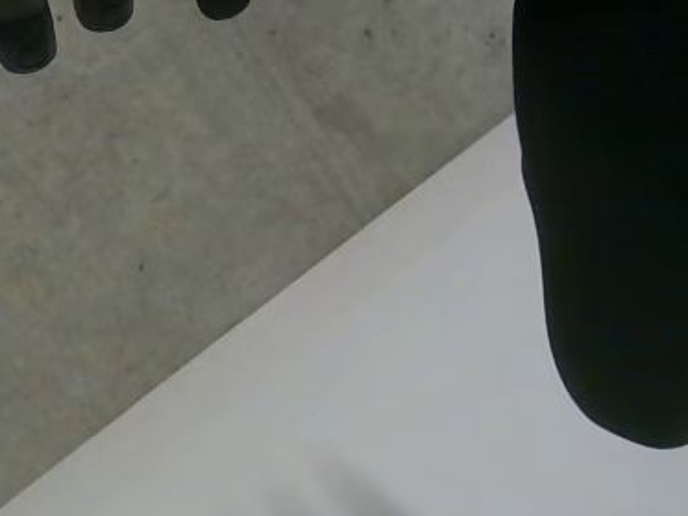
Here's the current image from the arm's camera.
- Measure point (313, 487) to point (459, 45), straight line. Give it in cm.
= 52.2
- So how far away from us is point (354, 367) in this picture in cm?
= 46.7
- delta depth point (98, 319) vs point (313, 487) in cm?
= 27.5
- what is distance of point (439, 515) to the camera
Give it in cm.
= 29.9
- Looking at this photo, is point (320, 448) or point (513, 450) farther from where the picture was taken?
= point (320, 448)
